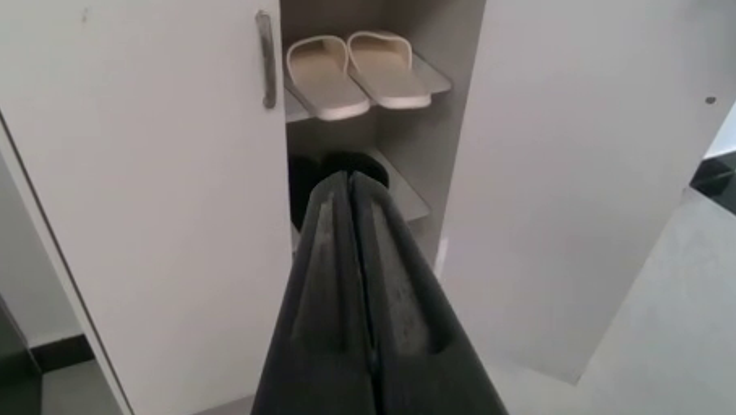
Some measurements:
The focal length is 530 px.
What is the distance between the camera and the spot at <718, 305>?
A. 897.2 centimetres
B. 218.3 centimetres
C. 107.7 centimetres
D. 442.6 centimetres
C.
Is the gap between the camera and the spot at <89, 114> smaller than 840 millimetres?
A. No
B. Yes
B.
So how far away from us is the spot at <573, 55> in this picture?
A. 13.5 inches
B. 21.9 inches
B.
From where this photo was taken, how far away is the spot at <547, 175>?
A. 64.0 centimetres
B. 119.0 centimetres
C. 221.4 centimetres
A.
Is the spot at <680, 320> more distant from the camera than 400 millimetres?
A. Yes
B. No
A.
